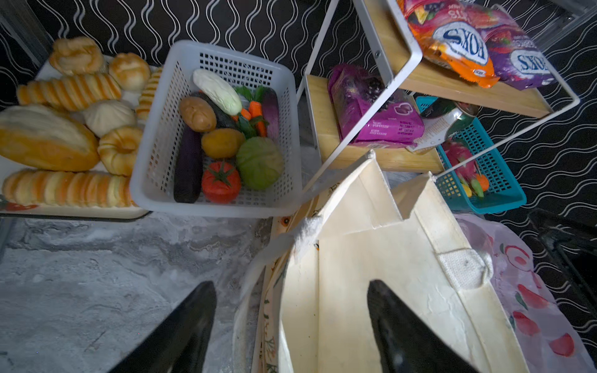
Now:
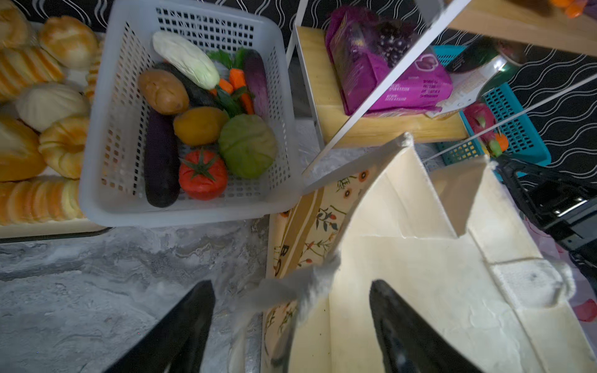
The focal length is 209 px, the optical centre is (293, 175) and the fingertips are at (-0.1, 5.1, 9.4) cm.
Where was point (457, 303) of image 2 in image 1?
[419, 291]
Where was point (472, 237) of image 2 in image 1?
[425, 233]
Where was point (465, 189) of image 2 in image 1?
[415, 194]
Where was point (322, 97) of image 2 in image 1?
[323, 128]
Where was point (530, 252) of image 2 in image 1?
[463, 244]
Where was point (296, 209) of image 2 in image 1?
[295, 216]
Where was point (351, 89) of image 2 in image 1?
[345, 123]
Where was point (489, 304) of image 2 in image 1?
[440, 289]
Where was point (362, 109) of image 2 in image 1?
[349, 137]
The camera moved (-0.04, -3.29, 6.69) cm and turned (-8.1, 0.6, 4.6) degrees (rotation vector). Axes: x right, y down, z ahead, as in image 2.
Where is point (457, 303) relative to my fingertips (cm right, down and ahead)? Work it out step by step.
Same point in image 1: (419, 291)
Lens distortion: small
With the camera's turn undone = (419, 291) rotated by (8.1, -0.6, -4.6) degrees = (416, 245)
Shift in y = 245 - 303 = -58 px
Pixels from centre = 245 - 175 = 70 px
Depth = (focal length * move down - pixels from centre * move ahead) / shift = (209 * (-3.29) - 70 * 6.69) / (-58) = (-687.61 - 468.3) / (-58) = -1155.91 / (-58) = 19.9 cm
Right of the camera: about 15.7 cm
Down from the camera: about 11.5 cm
Offset = (right, down, depth) - fingertips = (15.7, 11.5, 19.9) - (-0.1, 5.1, 9.4) = (15.8, 6.4, 10.5) cm
Between the fingers? no
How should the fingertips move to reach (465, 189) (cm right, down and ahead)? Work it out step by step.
Same point in image 1: (415, 194)
Lens distortion: small
With the camera's turn undone = (415, 194) rotated by (8.1, -0.6, -4.6) degrees = (412, 155)
Shift in x = 412 - 465 = -53 px
Pixels from centre = 412 - 293 = 119 px
Depth = (focal length * move right - pixels from centre * move ahead) / shift = (209 * (-0.04) - 119 * 6.69) / (-53) = (-8.36 - 796.11) / (-53) = -804.47 / (-53) = 15.2 cm
Right of the camera = (x - centre x) * depth / focal length = (465 - 293) * 15.2 / 209 = 12.5 cm
Down from the camera = (y - centre y) * depth / focal length = (189 - 175) * 15.2 / 209 = 1.0 cm
Offset = (right, down, depth) - fingertips = (12.5, 1.0, 15.2) - (-0.1, 5.1, 9.4) = (12.6, -4.1, 5.8) cm
Between the fingers? no
